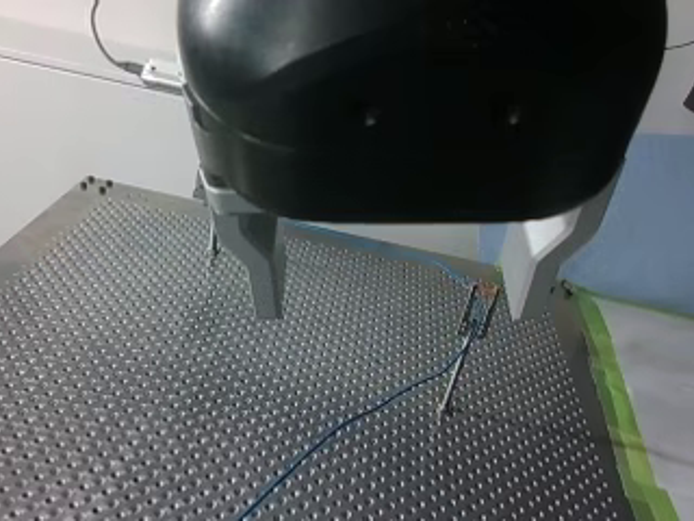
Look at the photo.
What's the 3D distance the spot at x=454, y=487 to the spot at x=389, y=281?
The distance of the spot at x=454, y=487 from the spot at x=389, y=281 is about 39.5 cm.
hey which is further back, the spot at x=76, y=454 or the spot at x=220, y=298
Of the spot at x=76, y=454 and the spot at x=220, y=298, the more remote from the camera is the spot at x=220, y=298.
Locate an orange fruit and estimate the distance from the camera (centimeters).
I'd need a view that shows the orange fruit, and this one doesn't.
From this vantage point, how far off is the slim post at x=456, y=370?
Seen from the camera, the slim post at x=456, y=370 lies at a depth of 72.7 cm.
